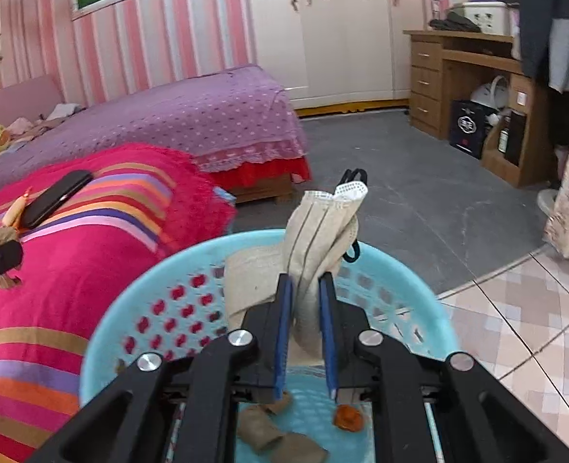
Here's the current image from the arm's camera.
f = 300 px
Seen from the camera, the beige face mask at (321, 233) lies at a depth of 13 cm.
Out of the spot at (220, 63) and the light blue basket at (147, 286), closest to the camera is the light blue basket at (147, 286).
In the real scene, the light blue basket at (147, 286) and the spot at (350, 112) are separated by 257 cm, point to point.
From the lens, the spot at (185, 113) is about 99 cm away.
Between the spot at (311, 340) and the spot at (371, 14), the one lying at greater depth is the spot at (371, 14).
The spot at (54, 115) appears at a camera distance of 213 cm.
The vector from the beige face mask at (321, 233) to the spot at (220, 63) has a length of 302 cm.
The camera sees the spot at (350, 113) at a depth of 243 cm.
